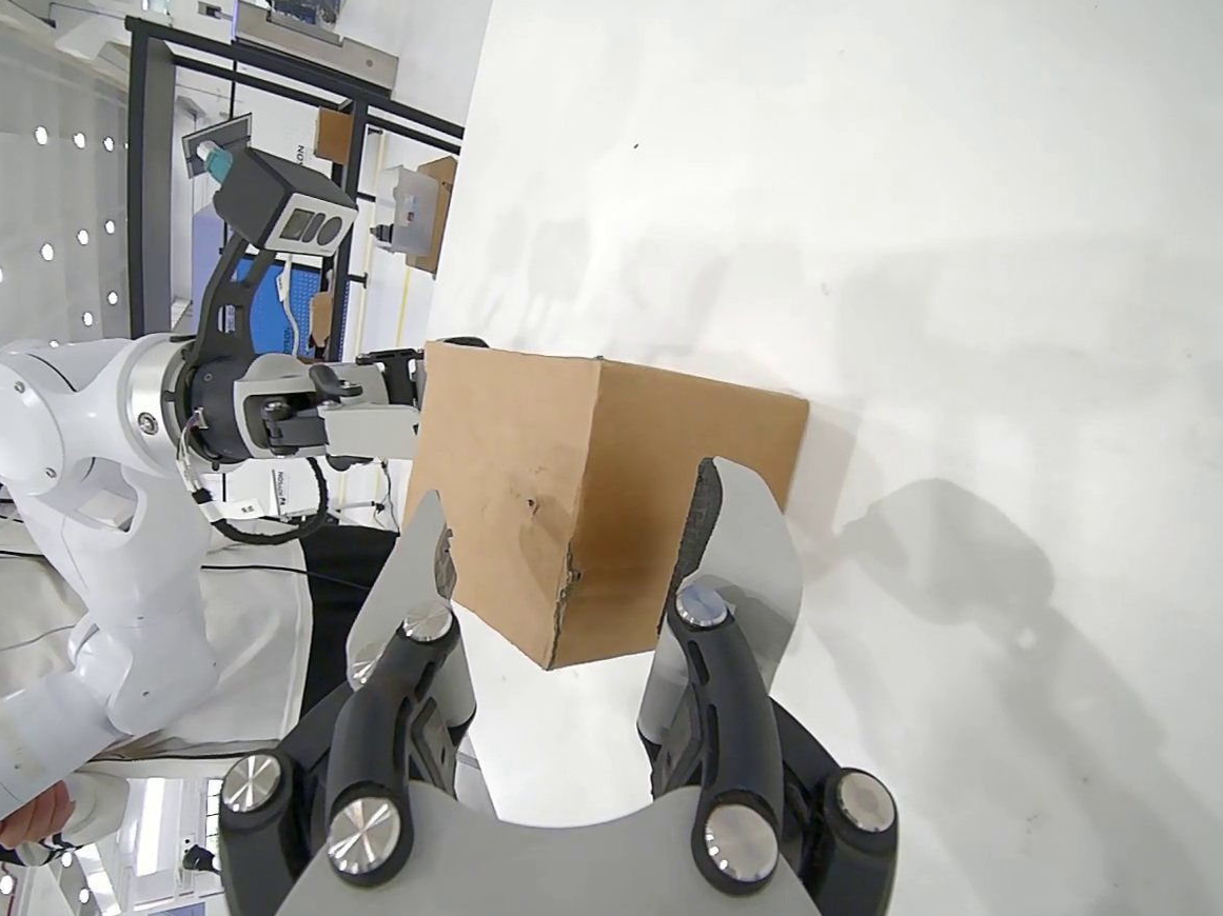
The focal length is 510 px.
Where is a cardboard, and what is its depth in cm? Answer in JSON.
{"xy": [564, 470], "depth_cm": 13.0}
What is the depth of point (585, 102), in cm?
27.6
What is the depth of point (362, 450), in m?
0.212
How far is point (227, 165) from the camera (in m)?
0.231
